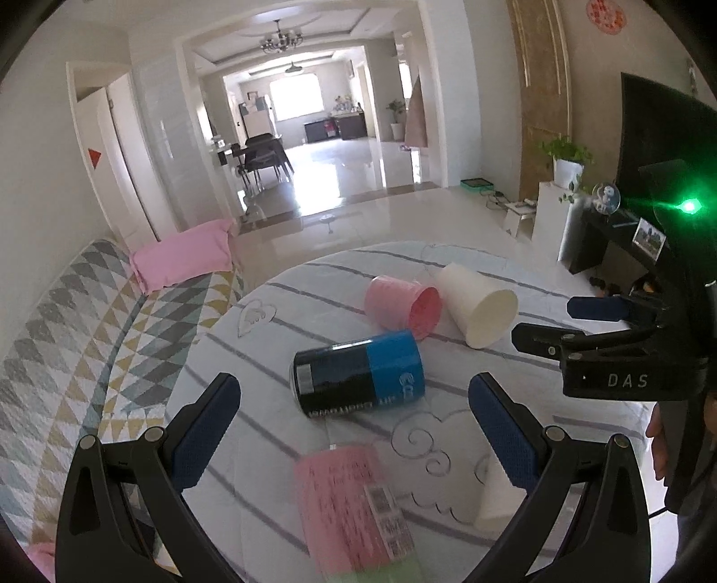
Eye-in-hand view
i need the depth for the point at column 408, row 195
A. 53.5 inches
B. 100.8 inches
B
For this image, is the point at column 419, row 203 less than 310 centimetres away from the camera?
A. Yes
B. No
A
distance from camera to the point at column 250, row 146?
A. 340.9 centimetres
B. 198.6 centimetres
A
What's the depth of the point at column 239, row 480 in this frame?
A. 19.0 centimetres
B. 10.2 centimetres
A
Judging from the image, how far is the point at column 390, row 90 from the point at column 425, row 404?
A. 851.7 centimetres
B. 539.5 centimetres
B
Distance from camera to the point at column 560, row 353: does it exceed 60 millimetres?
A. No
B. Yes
B
